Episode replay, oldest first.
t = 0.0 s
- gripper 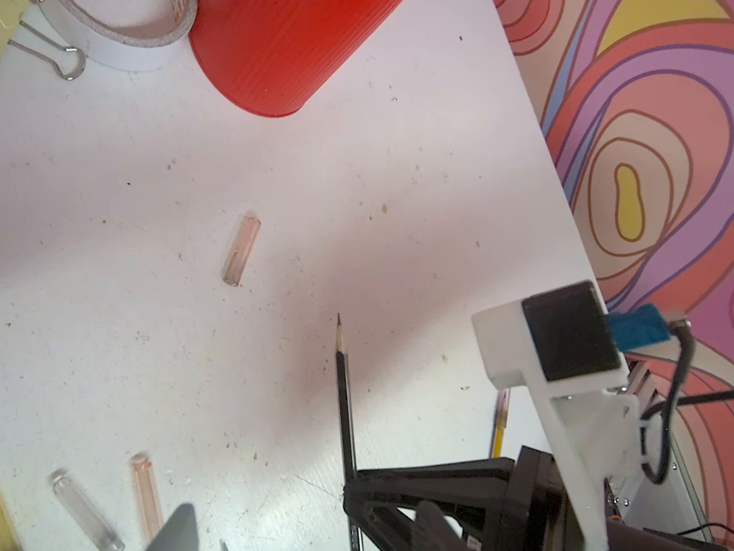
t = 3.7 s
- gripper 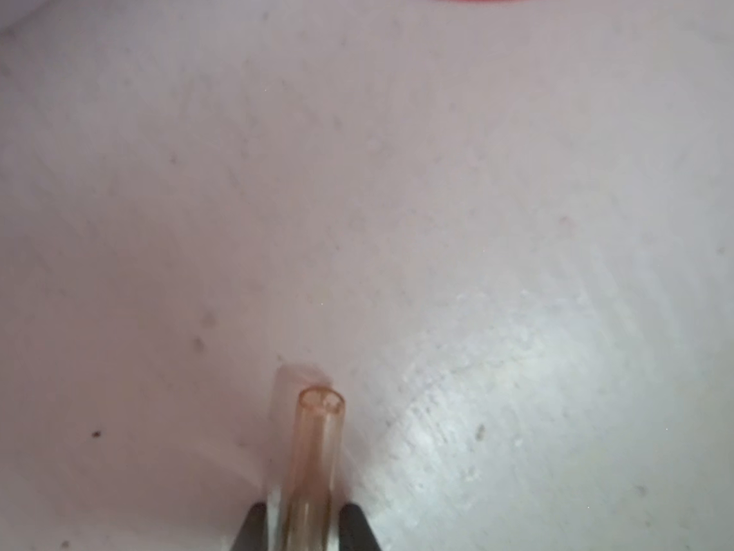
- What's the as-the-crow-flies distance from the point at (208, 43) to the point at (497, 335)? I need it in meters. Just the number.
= 0.076
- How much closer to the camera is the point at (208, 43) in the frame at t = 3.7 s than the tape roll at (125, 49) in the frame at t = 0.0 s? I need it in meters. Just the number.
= 0.167
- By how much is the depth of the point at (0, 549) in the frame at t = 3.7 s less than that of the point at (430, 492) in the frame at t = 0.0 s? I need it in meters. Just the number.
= 0.119
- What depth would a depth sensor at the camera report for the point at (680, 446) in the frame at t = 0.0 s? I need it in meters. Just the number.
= 0.679
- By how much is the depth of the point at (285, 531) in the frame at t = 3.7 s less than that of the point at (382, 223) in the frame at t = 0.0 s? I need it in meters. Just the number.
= 0.288
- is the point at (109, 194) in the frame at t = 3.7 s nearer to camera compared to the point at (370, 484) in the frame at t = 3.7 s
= yep
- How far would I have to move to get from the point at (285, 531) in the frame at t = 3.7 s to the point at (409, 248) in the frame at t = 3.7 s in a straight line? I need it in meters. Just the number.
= 0.063
